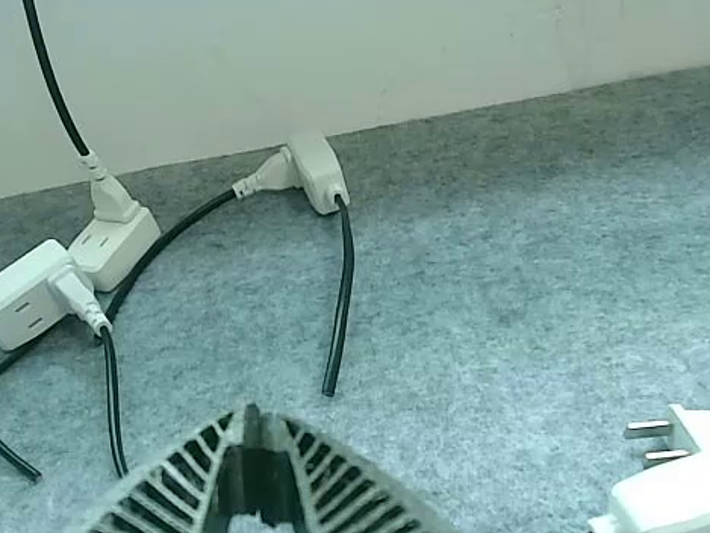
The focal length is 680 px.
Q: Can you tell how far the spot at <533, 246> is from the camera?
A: 32.9 cm
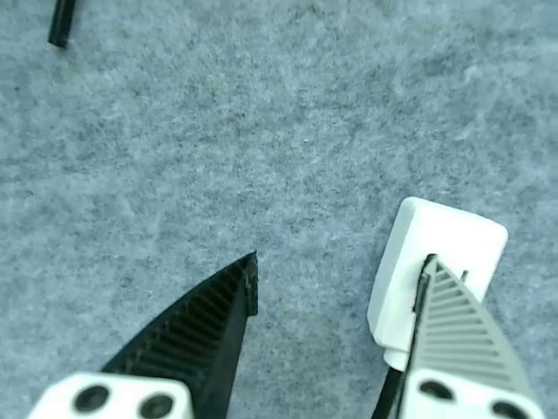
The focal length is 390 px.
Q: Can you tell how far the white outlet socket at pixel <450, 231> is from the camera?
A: 12.3 cm
